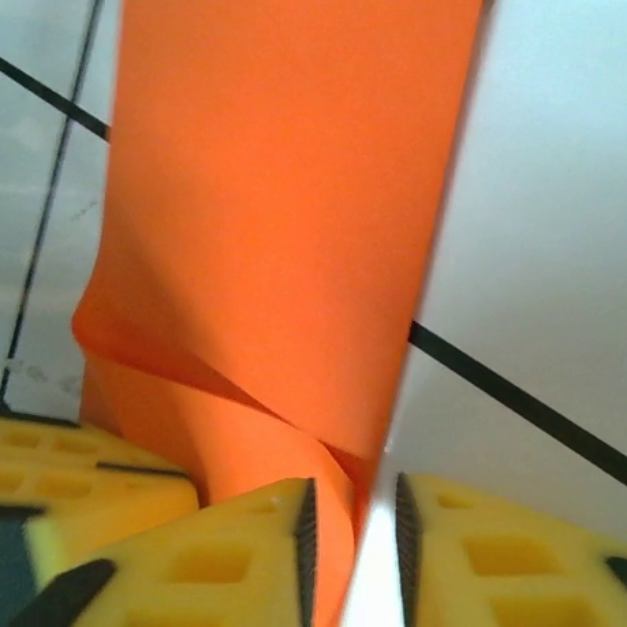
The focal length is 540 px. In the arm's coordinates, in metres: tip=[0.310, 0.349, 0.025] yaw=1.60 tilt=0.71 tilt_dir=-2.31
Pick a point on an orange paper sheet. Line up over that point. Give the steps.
Orange paper sheet: pixel (288, 100)
Going straight down, the gripper lands at: (389, 484)
Error right in the picture: about -0.019 m
Error up in the picture: about 0.077 m
Picture right, in the arm's axes = (cos(yaw), sin(yaw)) = (cos(1.60), sin(1.60)) = (-0.029, 1.000)
Picture up, in the arm's axes = (-sin(yaw), cos(yaw)) = (-1.000, -0.029)
Move = error right * picture right + error up * picture up = -0.019 * (-0.029, 1.000) + 0.077 * (-1.000, -0.029) = (-0.076, -0.021) m
Goal = tip + move = (0.310, 0.349) + (-0.076, -0.021) = (0.234, 0.328) m
Distance to move = sqrt((-0.076)^2 + (-0.021)^2) = 0.079 m
Lined up before the move (within 0.02 m)? 0.079 >= 0.02, so no
